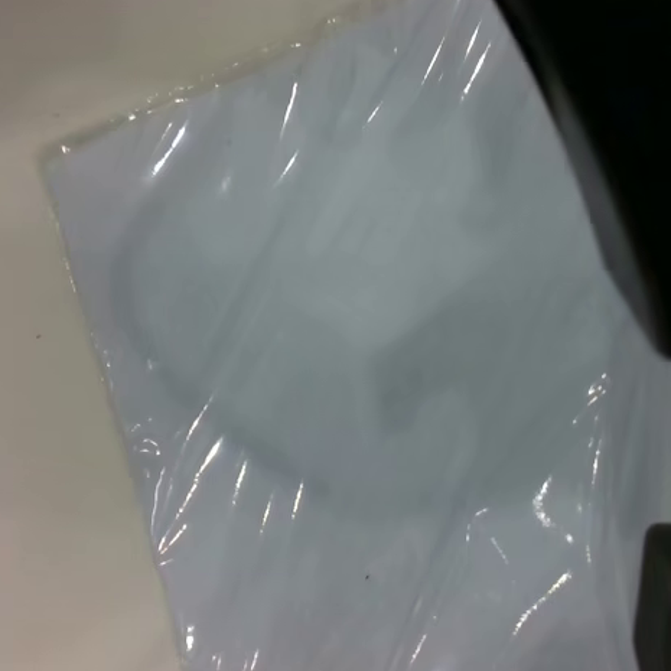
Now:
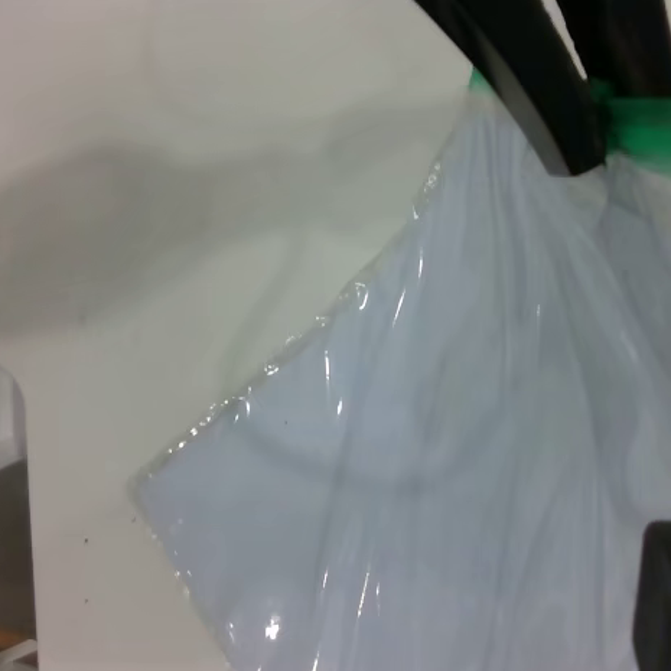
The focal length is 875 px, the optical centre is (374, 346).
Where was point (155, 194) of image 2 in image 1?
out of view
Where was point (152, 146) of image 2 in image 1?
out of view
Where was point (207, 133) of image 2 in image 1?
out of view
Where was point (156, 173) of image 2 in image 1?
out of view
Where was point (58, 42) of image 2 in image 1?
out of view
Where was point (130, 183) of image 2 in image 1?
out of view
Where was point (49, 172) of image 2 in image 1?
out of view
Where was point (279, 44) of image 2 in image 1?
out of view
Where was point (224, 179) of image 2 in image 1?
out of view
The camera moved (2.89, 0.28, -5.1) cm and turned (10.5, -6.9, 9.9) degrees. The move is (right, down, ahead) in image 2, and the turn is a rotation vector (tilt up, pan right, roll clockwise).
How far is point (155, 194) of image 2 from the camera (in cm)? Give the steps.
In image 1: out of view, so can't triangulate
Estimated depth ≈ 45.5 cm
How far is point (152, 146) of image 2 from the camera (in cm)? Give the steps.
In image 1: out of view, so can't triangulate
Estimated depth ≈ 47.5 cm
